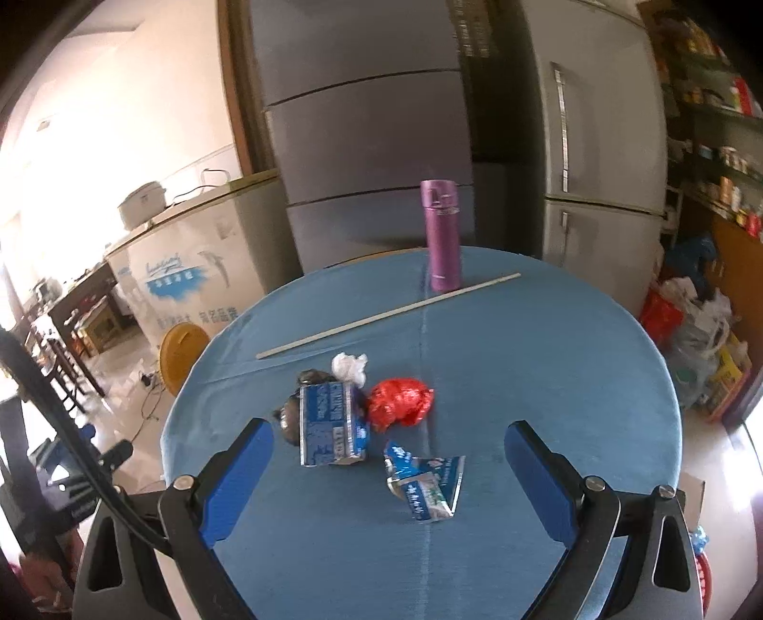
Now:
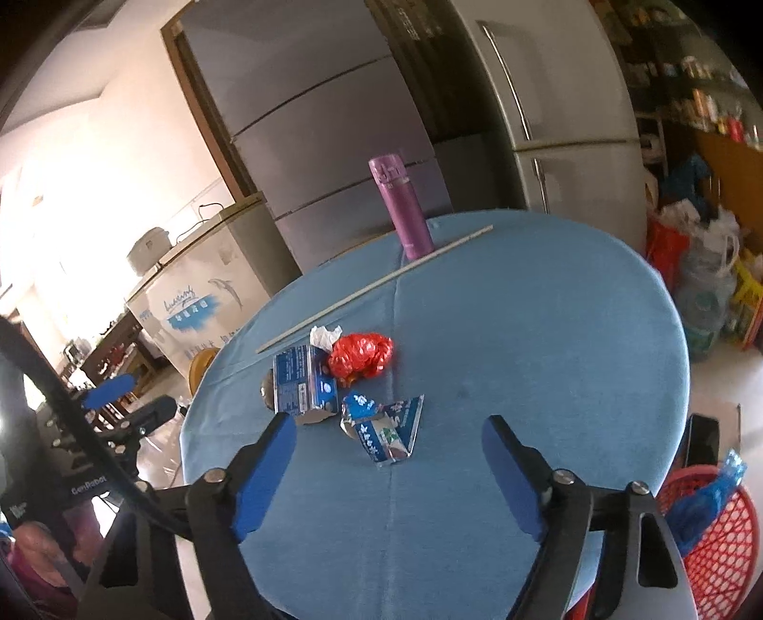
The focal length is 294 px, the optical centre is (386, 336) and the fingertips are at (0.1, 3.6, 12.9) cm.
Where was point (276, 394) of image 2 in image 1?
[303, 431]
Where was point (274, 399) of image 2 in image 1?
[300, 437]
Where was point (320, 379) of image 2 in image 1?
[357, 423]
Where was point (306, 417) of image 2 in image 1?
[337, 462]
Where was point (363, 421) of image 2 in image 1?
[411, 481]
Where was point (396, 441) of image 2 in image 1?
[441, 502]
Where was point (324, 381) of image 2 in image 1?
[361, 425]
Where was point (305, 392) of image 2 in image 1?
[342, 438]
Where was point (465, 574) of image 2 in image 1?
out of view
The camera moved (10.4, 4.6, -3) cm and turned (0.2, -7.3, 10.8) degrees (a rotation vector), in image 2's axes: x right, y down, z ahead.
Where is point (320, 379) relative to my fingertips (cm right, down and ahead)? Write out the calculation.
Match in image 1: (357, 423)
Lens distortion: small
Without the rotation = (357, 423) rotated by (-0.2, 7.3, -10.8) degrees = (411, 424)
Shift in x = 411 − 320 = 91 px
Pixels from centre = 411 − 386 = 25 px
Depth = (focal length × move right − pixels from centre × move ahead) / shift = (294 × 10.4 − 25 × (-3)) / 91 = (3057.6 − (-75)) / 91 = 3132.6 / 91 = 34.4 cm
Right of the camera ≈ -7.9 cm
Down from the camera ≈ 5.2 cm
Offset = (right, down, depth) − fingertips = (-7.9, 5.2, 34.4) − (0.1, 3.6, 12.9) = (-8.0, 1.6, 21.5) cm
If I closed now, would that point be between the fingertips? no
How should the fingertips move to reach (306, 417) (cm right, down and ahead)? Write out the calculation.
Match in image 1: (337, 462)
Lens distortion: small
Without the rotation = (337, 462) rotated by (-0.2, 7.3, -10.8) degrees = (399, 466)
Shift in x = 399 − 306 = 93 px
Pixels from centre = 399 − 386 = 13 px
Depth = (focal length × move right − pixels from centre × move ahead) / shift = (294 × 10.4 − 13 × (-3)) / 93 = (3057.6 − (-39)) / 93 = 3096.6 / 93 = 33.3 cm
Right of the camera ≈ -9.5 cm
Down from the camera ≈ 9.7 cm
Offset = (right, down, depth) − fingertips = (-9.5, 9.7, 33.3) − (0.1, 3.6, 12.9) = (-9.6, 6.1, 20.4) cm
If I closed now, would that point be between the fingertips? no
